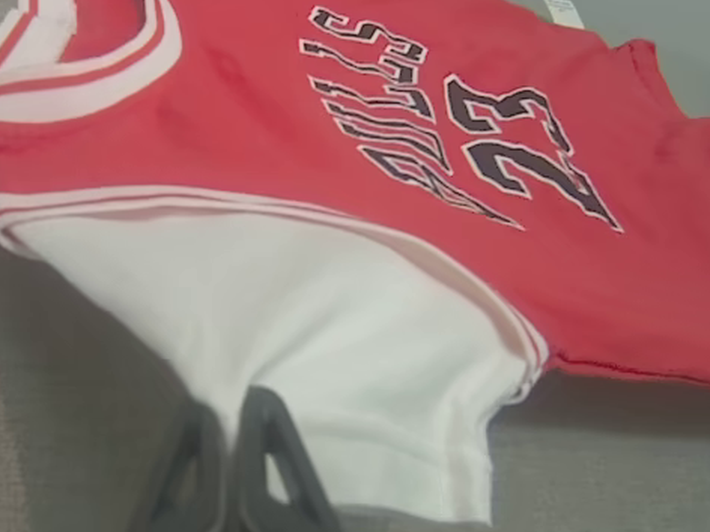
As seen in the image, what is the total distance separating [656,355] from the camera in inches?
11.22

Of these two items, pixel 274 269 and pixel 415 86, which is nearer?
pixel 274 269

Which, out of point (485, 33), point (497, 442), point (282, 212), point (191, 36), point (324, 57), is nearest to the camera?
point (282, 212)

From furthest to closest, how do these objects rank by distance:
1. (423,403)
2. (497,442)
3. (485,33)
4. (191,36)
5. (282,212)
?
(485,33)
(191,36)
(497,442)
(282,212)
(423,403)

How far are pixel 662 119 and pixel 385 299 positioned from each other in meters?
0.324

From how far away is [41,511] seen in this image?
0.570 ft

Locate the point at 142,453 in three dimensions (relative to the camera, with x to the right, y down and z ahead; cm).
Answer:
(-5.8, 5.1, 19.5)

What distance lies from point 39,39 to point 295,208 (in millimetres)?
122

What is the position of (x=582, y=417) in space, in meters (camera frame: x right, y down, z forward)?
(0.085, 0.057, 0.289)

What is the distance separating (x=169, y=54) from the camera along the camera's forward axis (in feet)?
0.925

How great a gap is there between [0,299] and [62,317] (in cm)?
1.8

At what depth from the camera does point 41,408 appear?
0.188m

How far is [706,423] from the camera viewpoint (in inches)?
12.81

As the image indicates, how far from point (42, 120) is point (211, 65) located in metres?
0.081

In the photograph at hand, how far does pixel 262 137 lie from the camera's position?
0.899 feet

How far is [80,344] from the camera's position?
8.01 inches

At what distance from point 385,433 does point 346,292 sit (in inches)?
1.62

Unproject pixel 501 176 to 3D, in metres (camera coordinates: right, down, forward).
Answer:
(0.062, -0.038, 0.340)

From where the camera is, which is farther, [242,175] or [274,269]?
[242,175]

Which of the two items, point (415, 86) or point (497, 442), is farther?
point (415, 86)

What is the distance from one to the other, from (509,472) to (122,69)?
19.4 cm

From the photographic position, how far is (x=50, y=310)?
0.671 ft

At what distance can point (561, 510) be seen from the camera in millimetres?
259
